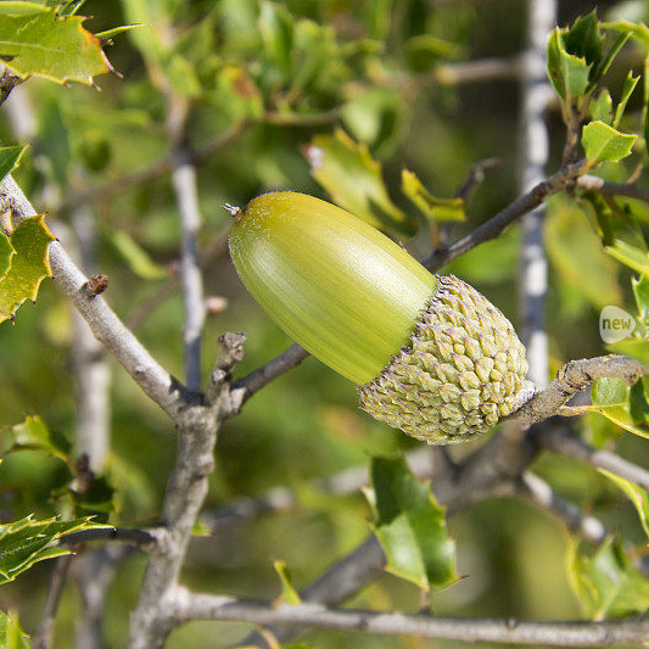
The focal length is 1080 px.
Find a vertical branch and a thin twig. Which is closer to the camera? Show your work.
Vertical branch: at (189, 244), depth ≈ 12.8 cm
Thin twig: at (503, 626), depth ≈ 10.2 cm
Compare the depths: 10.2 < 12.8
Closer: thin twig
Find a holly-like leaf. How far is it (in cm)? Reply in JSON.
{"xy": [410, 525], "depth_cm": 10.6}
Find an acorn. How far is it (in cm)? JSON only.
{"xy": [381, 318], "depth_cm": 8.9}
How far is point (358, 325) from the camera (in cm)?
8.8
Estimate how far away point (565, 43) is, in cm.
9.5
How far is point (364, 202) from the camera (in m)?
0.118
